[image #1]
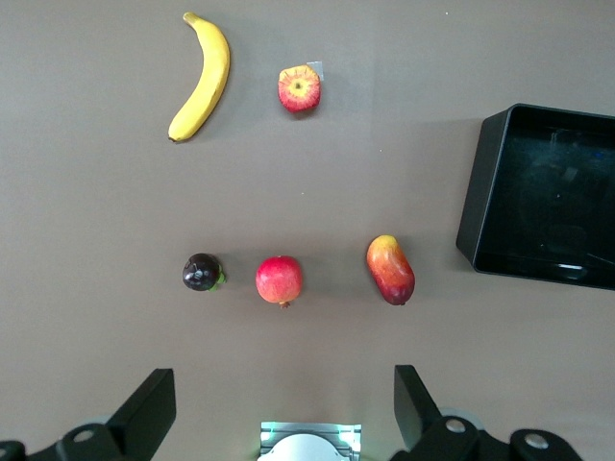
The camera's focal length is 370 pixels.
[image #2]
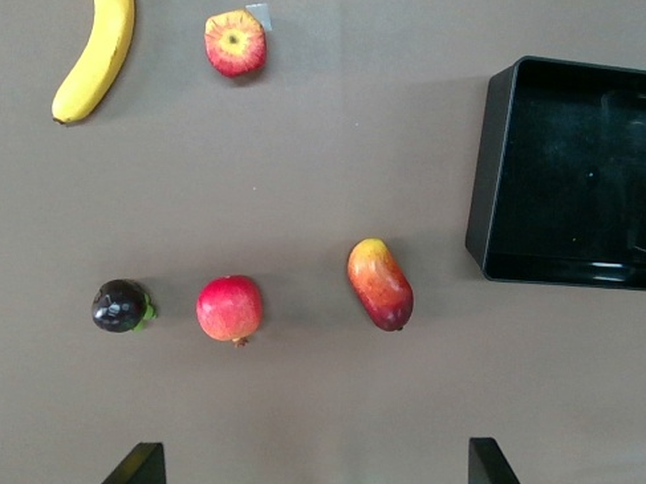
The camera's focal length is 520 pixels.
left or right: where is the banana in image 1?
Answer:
Left
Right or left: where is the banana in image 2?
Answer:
Left
